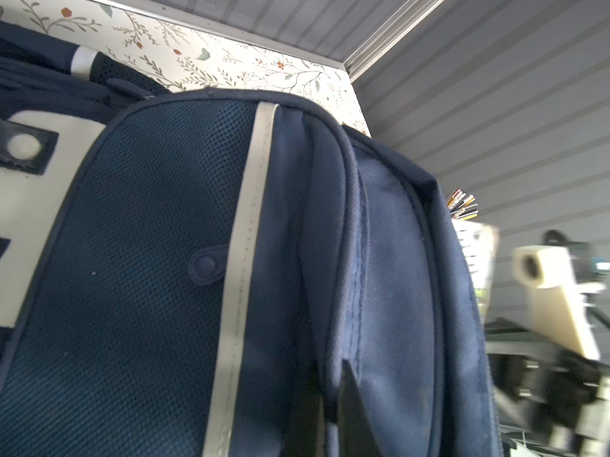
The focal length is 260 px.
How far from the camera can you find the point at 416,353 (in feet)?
0.32

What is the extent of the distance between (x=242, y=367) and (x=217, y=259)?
38 millimetres

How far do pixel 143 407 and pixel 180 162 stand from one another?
3.44 inches

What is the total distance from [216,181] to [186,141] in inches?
0.98

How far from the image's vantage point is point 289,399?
0.09m

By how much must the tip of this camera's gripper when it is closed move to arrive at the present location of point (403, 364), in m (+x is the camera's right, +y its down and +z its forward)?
(0.030, -0.003, 0.001)

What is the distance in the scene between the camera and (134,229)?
0.382 ft

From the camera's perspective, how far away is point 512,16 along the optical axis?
1.475 feet

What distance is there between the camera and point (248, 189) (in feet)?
0.35

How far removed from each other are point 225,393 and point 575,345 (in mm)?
255

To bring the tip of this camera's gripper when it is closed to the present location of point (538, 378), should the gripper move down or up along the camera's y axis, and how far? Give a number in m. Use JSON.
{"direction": "down", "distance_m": 0.058}

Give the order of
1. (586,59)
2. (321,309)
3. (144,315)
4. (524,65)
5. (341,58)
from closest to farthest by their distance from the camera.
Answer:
(321,309), (144,315), (586,59), (524,65), (341,58)

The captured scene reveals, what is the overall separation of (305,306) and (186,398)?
50 mm

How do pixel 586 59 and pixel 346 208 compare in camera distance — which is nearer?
pixel 346 208

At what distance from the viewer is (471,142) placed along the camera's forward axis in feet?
1.78

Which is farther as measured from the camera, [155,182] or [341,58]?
[341,58]

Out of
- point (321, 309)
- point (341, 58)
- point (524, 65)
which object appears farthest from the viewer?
point (341, 58)

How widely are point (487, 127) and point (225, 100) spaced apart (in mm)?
602

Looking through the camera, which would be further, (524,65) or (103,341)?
(524,65)

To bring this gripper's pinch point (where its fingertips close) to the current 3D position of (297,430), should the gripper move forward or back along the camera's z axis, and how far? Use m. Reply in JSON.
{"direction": "back", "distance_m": 0.030}

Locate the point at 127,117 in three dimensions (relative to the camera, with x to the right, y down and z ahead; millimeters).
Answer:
(-82, -49, 129)

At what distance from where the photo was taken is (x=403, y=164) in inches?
5.18

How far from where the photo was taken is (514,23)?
0.45 metres

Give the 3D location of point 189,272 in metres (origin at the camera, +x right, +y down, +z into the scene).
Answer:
(-0.044, 0.016, 0.105)

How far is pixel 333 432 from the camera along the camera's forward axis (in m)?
0.07

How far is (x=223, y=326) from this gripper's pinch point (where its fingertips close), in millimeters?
41

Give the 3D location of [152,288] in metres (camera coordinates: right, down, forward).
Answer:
(-0.059, 0.022, 0.107)
